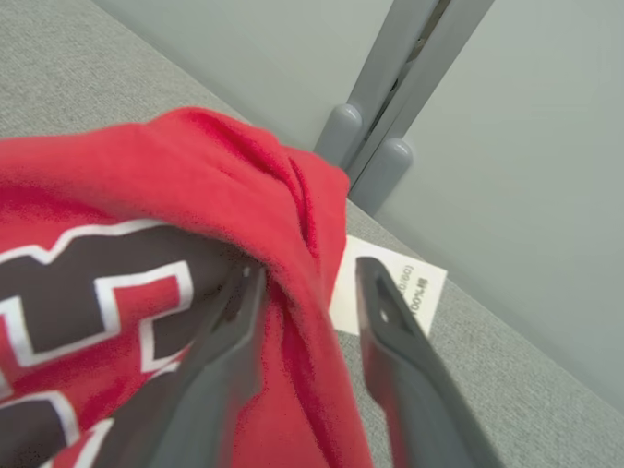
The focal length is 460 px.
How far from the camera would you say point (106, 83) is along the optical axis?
9.90 inches

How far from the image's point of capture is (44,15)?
0.269 meters

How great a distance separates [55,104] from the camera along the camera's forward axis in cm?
22.6

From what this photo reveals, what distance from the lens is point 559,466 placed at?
223 mm

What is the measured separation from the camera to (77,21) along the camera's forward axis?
0.909 feet

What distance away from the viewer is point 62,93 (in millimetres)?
233
